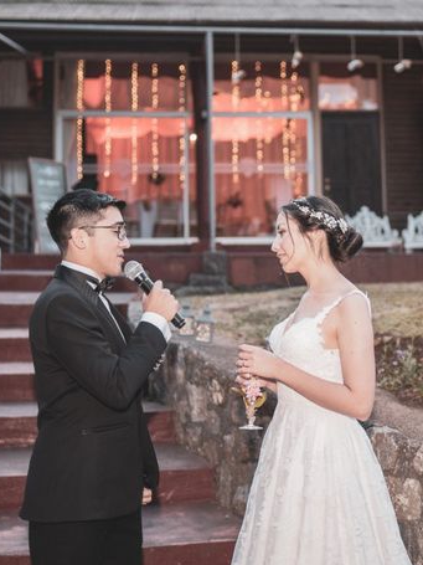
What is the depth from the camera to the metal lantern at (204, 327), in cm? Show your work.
Opposite edges: (206, 307), (203, 342)
Actual size across the line of sight ~ 27.2 cm
Size in the image = sqrt((206 - 203)**2 + (342 - 307)**2) = 35 px
Focal length ~ 800 px
Distance = focal length * actual size / size in the image = 800 * 27.2 / 35 = 621.7 cm
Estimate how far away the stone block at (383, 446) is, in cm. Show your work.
Opposite edges: (376, 425), (390, 473)
Actual size across the line of sight ~ 23.8 cm
Size in the image = sqrt((390 - 376)**2 + (473 - 425)**2) = 50 px
Distance = focal length * actual size / size in the image = 800 * 23.8 / 50 = 380.8 cm
